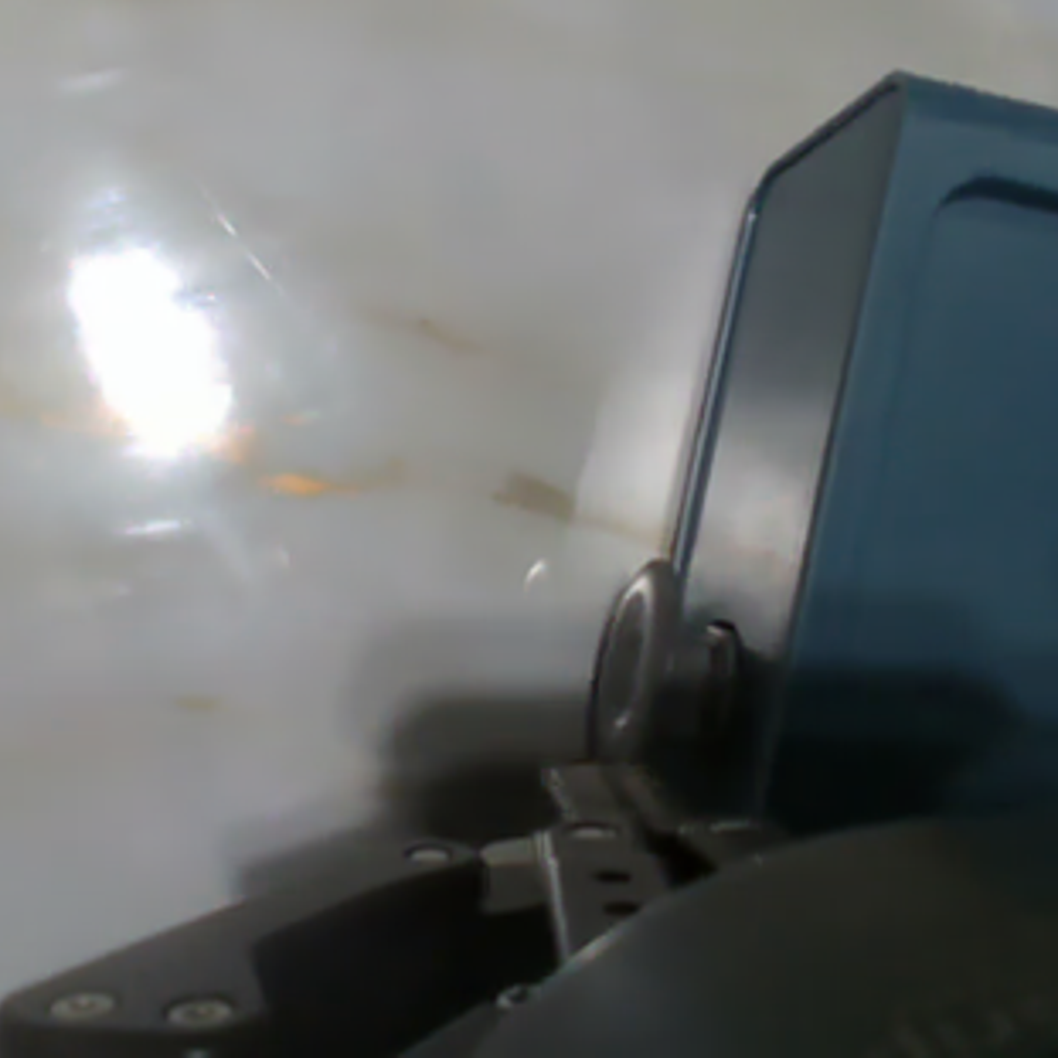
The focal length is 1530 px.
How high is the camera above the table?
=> The camera is at 11.8 inches.
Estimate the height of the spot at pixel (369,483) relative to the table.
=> It's 0.0 inches up.
